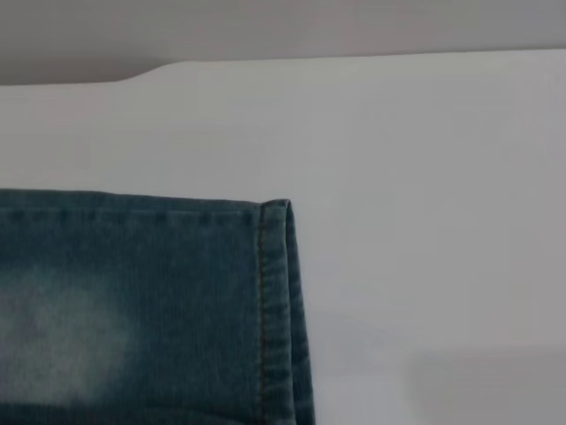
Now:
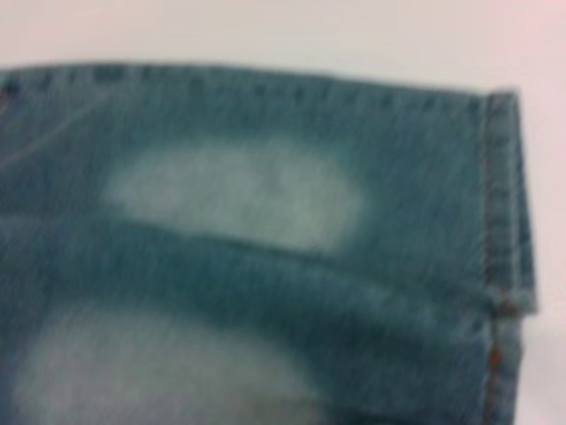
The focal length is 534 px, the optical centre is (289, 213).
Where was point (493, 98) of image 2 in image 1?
[266, 207]
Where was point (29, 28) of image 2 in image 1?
out of view
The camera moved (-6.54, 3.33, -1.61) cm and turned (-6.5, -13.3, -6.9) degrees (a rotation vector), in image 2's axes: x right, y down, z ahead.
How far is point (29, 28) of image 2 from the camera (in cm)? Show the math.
Match in image 1: out of view, so can't triangulate
Depth by eye ≈ 46.8 cm
